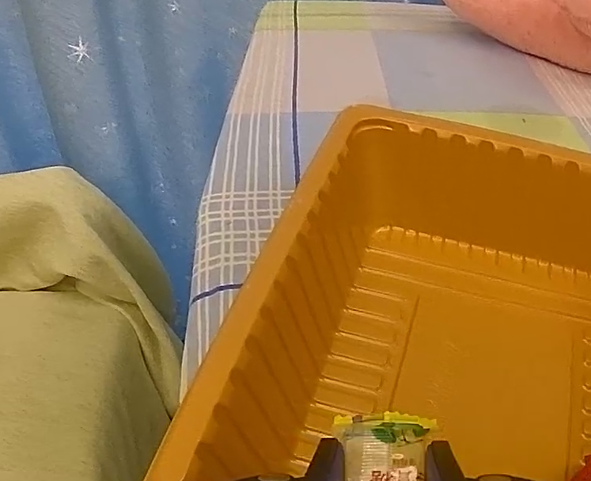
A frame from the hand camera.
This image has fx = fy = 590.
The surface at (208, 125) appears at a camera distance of 32.7 in.
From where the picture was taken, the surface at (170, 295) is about 35.1 in away.
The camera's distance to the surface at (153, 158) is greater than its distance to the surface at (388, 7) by 9.2 in.
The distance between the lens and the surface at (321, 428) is 10.1 in.
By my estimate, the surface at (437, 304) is 12.0 in from the camera.
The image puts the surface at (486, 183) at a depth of 12.5 in.
